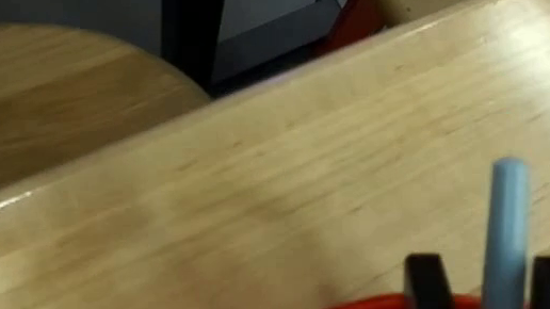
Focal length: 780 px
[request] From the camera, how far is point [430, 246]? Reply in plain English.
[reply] 27.2 cm or so.
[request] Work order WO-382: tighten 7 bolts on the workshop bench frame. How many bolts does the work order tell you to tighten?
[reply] The work order says to tighten 7 bolts.
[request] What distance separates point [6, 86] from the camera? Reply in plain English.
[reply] Approximately 60.7 cm.
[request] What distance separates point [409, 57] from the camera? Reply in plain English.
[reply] Roughly 29.3 cm from the viewpoint.
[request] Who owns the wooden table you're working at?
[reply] I can't tell who owns the table from this photo.
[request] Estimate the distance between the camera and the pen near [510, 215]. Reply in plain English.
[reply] Maybe 17.1 cm.
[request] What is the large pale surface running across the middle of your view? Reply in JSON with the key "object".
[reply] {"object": "wooden tabletop"}
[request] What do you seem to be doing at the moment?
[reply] I seem to be handling a slim stick-like object over a wooden table, perhaps to put it into or take it out of something else.
